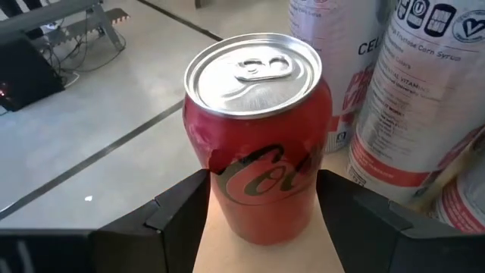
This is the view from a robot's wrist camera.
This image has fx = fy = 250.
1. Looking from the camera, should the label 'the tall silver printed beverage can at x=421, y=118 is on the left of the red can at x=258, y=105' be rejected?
Yes.
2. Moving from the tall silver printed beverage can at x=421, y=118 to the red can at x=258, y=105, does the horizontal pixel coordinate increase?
No.
